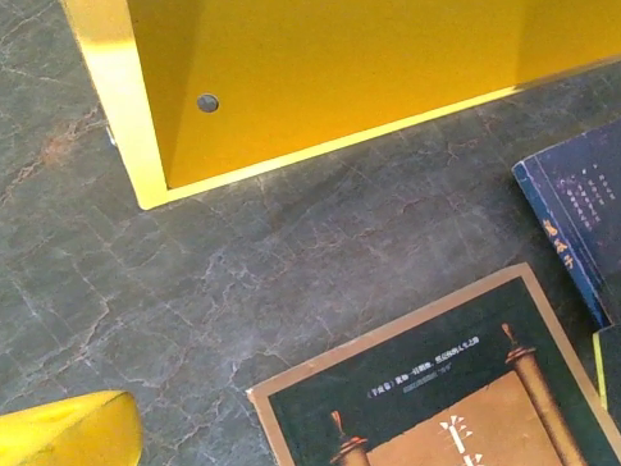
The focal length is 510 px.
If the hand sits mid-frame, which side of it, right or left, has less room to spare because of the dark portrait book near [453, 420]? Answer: right
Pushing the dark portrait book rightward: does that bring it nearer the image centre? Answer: no
